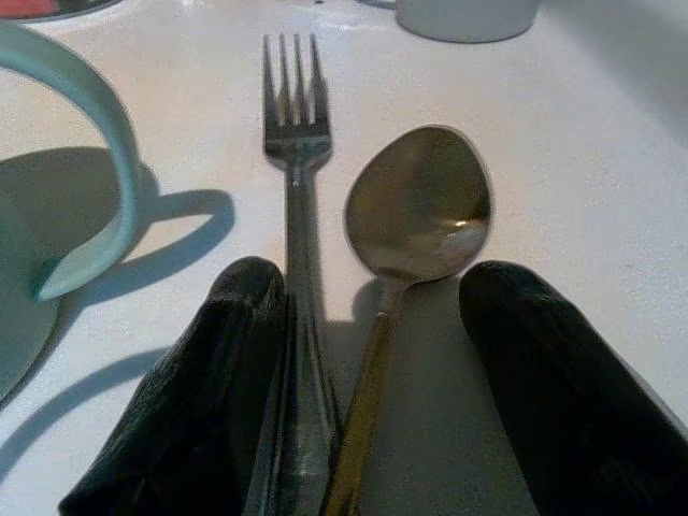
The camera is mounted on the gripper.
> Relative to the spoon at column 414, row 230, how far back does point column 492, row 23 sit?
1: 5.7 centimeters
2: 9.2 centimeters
2
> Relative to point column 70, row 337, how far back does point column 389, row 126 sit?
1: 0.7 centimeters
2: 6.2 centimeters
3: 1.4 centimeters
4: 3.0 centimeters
2
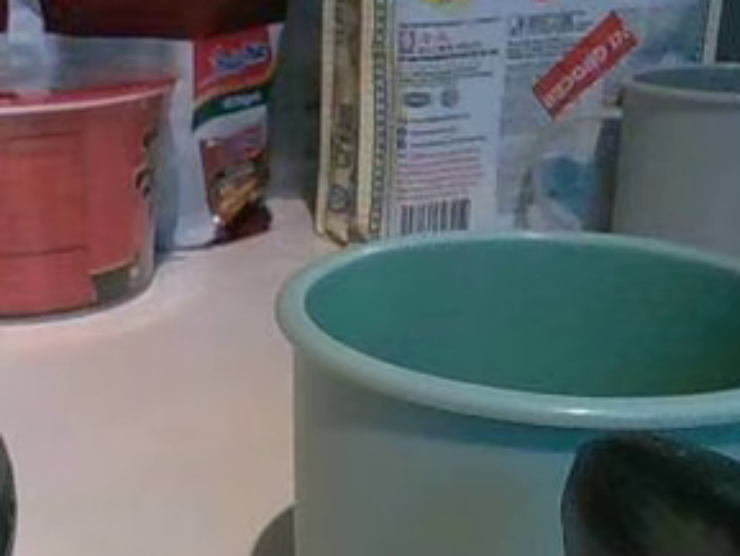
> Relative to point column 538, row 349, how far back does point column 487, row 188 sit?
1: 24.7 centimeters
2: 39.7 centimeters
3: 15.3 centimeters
1
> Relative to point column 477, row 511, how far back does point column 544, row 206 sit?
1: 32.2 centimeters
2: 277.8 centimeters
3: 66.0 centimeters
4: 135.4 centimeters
1
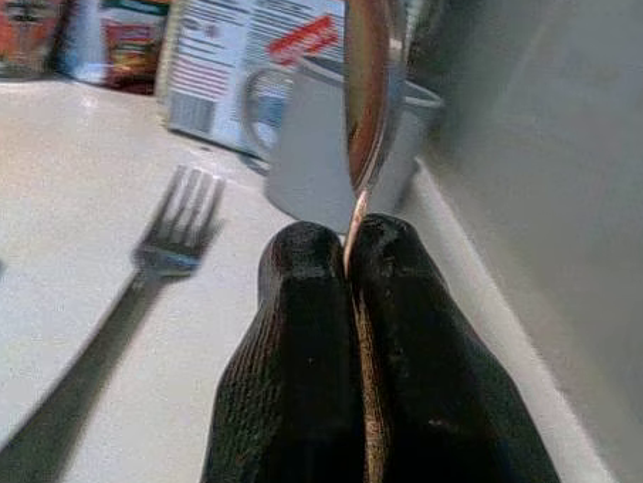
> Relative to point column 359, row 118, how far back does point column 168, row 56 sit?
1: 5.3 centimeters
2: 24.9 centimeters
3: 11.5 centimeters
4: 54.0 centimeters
2
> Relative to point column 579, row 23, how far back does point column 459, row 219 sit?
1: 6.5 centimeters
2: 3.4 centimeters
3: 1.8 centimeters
1
